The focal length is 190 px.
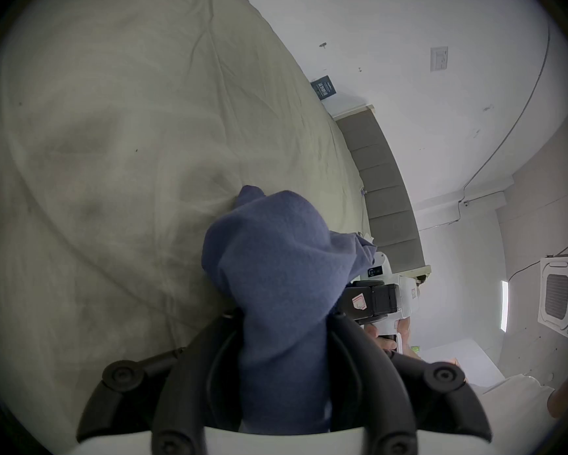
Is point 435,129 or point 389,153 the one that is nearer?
point 389,153

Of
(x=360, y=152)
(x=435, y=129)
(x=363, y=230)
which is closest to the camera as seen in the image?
(x=363, y=230)

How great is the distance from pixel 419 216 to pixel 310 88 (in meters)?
4.212

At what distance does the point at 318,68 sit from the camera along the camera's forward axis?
0.834 meters

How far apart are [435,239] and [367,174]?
3742 mm

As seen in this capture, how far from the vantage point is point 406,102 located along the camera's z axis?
1060 millimetres

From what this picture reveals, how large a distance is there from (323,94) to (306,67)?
10.35 inches

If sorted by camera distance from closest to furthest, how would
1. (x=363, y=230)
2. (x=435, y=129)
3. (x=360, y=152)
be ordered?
(x=363, y=230) → (x=360, y=152) → (x=435, y=129)

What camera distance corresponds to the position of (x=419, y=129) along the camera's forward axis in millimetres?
1369

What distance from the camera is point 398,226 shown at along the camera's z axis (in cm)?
91.6

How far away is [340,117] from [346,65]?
16.67 inches

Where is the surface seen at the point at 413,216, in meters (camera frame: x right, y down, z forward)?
(0.732, -0.058, 0.886)

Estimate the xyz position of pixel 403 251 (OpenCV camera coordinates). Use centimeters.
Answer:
(65.4, 13.4, 88.3)

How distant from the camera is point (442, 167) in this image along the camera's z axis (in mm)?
2036

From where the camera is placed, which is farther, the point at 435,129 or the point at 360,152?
the point at 435,129

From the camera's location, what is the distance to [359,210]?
84.1cm

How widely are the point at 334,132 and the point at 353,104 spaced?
569mm

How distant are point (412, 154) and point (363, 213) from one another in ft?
5.384

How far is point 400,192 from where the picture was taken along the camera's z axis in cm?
93.7

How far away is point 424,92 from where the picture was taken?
3.018 feet

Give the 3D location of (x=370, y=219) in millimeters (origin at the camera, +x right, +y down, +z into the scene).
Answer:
(497, -44, 992)

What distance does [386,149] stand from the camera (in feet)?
3.291
